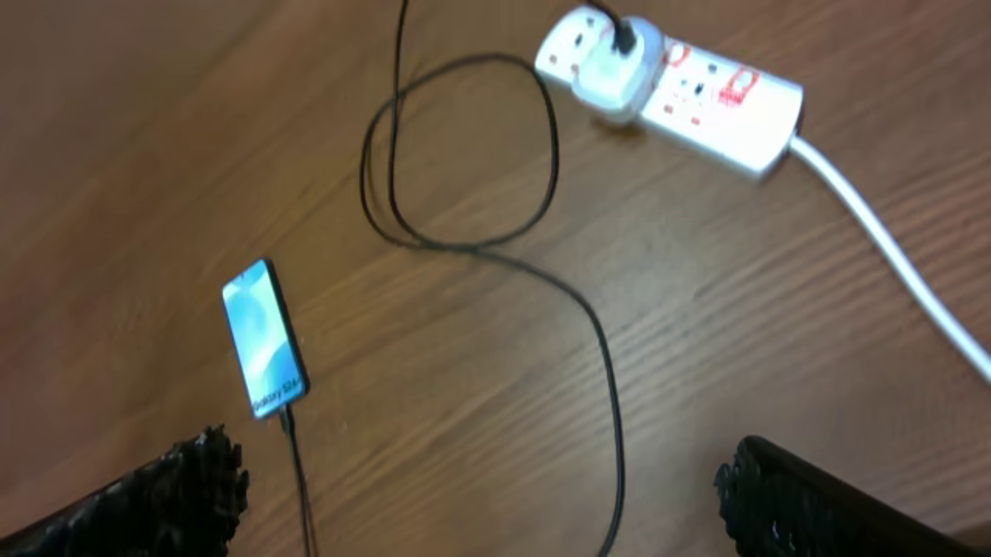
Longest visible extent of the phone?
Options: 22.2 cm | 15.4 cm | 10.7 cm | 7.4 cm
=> 15.4 cm
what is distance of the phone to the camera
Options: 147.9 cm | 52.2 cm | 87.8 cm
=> 52.2 cm
